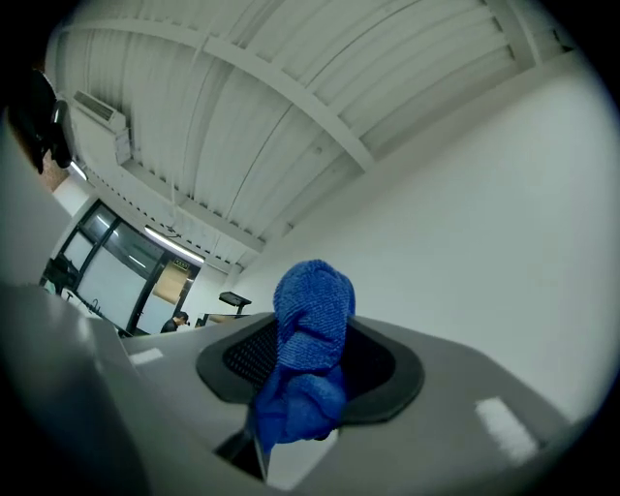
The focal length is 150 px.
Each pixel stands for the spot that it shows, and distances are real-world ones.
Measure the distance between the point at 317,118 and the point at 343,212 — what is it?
0.624 meters

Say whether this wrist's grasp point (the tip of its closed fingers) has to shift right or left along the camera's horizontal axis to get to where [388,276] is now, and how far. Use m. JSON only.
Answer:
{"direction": "right", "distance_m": 0.289}

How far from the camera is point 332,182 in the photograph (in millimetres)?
1238

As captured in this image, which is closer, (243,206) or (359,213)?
(359,213)

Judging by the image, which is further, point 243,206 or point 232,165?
point 243,206

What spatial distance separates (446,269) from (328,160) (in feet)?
3.591

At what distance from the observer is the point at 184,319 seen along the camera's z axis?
1761 millimetres

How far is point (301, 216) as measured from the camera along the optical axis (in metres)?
1.550

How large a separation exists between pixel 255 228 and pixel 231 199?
0.513m

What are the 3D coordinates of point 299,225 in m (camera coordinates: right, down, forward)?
(-0.121, -0.192, 1.461)

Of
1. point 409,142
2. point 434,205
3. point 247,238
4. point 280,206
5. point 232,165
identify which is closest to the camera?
point 434,205

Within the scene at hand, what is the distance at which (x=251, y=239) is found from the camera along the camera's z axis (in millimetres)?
2027

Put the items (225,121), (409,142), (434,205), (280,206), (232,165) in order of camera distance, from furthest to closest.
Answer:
(280,206), (232,165), (225,121), (409,142), (434,205)

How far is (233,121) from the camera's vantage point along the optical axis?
0.881m

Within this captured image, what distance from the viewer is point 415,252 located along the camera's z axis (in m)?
0.452

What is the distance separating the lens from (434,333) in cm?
29.1

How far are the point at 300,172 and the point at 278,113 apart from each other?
1.667 ft

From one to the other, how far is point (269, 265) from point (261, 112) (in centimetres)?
144.4

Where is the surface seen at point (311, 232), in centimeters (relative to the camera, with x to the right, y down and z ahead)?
(-0.4, -9.1, 117.4)

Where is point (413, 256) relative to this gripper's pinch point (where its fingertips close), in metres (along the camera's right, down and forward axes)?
(0.359, -0.011, 0.346)

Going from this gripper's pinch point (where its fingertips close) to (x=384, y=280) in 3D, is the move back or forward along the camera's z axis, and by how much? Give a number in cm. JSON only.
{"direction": "forward", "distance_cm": 39.9}

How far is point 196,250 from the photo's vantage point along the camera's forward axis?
268.8 cm

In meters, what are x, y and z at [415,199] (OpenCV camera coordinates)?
(0.440, -0.193, 0.538)

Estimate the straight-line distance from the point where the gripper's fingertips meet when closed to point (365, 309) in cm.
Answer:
49.0

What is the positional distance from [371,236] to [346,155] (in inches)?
30.16

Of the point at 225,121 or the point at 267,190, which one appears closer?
the point at 225,121

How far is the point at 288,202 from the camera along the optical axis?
1501 millimetres
